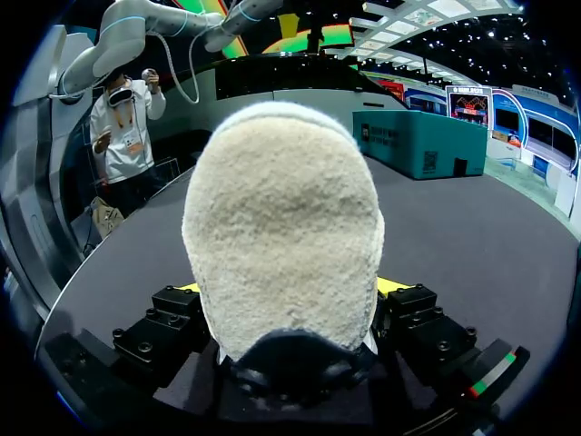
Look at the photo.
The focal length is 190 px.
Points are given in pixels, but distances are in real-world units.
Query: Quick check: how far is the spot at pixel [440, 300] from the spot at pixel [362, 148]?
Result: 21.8 in
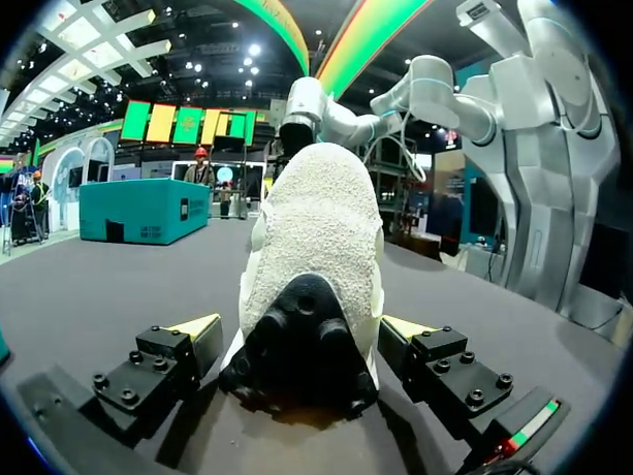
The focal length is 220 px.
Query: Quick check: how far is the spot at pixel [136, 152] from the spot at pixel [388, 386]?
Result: 246.6 in
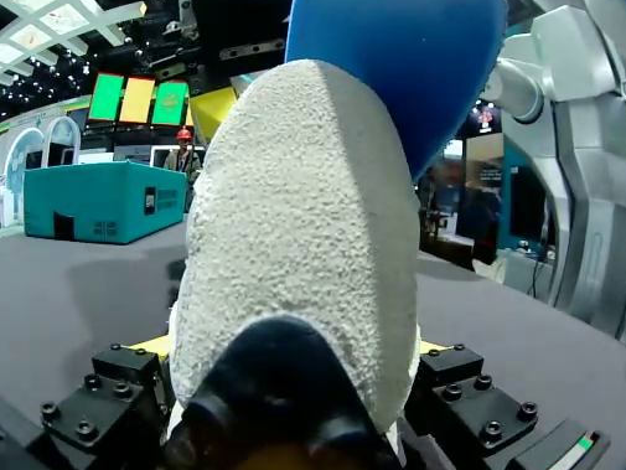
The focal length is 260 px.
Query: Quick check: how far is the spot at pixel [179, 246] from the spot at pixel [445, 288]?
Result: 16.5 in
